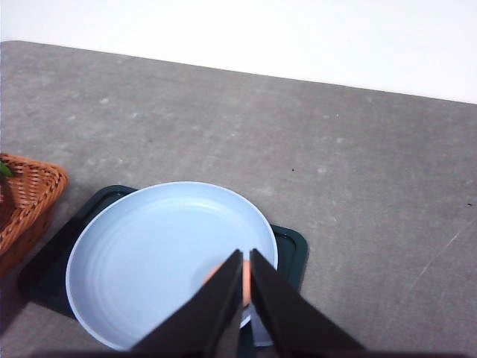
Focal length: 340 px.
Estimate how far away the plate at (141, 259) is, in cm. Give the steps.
Actual size ≈ 19.8 cm
Opposite edges: (70, 304), (251, 203)
Size in pixels = √((251 - 70)² + (304 - 203)²) = 207 px
Distance = focal length · actual size / size in pixels = 340 · 19.8 / 207 = 32.5 cm
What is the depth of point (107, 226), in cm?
36.1
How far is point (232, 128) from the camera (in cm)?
55.8
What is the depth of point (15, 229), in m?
0.315
